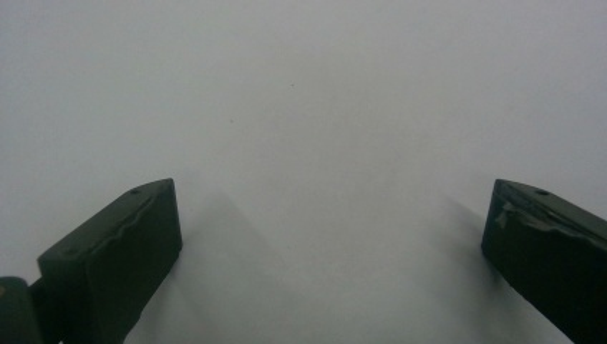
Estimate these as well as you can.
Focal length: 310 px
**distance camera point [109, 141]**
11.6 centimeters

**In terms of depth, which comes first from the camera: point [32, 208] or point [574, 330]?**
point [574, 330]

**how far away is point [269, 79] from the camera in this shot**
12.8 centimeters

